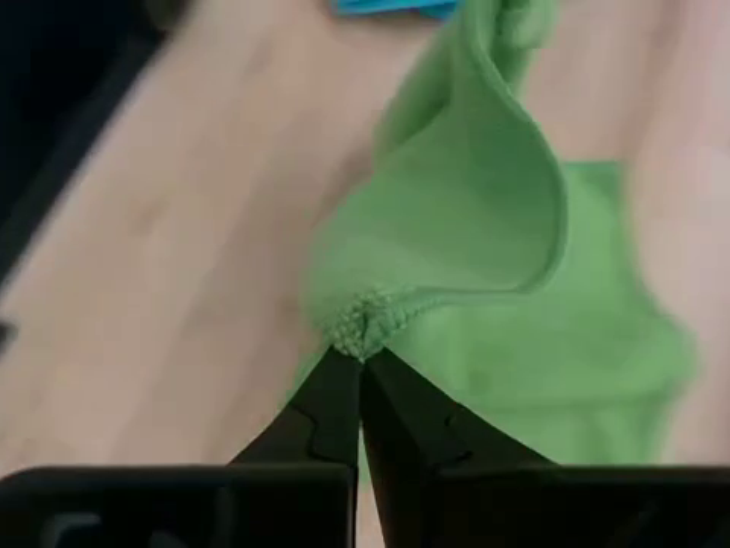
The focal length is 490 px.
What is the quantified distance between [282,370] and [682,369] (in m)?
0.257

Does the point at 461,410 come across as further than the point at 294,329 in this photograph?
No

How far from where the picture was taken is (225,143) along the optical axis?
32.1cm

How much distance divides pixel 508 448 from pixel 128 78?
34.9cm

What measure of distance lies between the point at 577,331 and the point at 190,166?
0.888ft

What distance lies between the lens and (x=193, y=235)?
30.2cm

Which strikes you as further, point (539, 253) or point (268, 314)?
point (268, 314)

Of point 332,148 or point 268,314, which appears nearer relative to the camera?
point 268,314

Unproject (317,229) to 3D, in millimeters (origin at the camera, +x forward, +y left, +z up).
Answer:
(318, 32, 29)

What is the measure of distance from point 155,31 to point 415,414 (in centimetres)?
34.3

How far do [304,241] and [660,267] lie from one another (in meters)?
0.244

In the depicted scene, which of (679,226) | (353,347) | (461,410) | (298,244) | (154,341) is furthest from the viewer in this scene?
(679,226)

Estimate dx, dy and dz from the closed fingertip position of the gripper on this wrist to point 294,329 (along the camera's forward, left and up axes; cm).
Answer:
(18.9, 4.4, -1.5)

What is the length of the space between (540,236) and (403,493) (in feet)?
0.345

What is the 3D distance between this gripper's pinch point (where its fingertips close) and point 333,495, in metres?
0.074

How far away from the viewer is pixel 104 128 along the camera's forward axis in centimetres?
30.9

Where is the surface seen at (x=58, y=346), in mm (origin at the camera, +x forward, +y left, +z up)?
(272, 179, -42)

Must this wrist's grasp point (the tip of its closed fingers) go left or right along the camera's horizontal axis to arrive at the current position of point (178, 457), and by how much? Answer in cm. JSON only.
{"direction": "left", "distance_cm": 10.6}

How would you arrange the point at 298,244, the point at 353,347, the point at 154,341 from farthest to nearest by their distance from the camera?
1. the point at 298,244
2. the point at 154,341
3. the point at 353,347

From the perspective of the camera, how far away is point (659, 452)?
32.0 cm

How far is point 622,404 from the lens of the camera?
32.1 cm

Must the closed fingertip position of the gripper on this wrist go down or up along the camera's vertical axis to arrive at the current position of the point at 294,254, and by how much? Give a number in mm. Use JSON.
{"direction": "up", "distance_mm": 31}

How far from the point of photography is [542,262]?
15.8cm

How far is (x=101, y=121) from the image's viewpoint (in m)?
0.310

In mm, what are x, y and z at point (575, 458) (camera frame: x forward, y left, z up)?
(308, -126, -111)

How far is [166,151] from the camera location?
313 millimetres

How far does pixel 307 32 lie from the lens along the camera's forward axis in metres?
0.355
